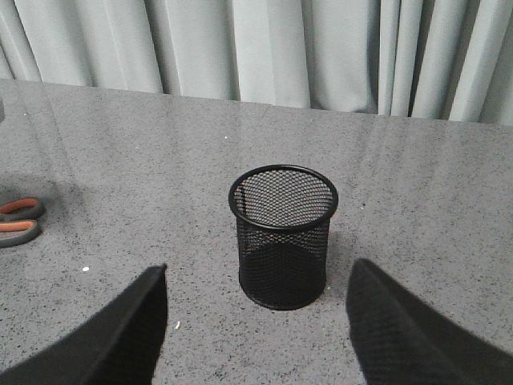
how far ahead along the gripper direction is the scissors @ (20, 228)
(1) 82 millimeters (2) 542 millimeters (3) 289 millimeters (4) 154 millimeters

(3) 289 millimeters

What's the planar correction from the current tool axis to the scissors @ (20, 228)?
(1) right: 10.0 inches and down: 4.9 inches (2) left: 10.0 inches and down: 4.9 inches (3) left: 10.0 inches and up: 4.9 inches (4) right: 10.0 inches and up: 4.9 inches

(2) left: 10.0 inches and down: 4.9 inches

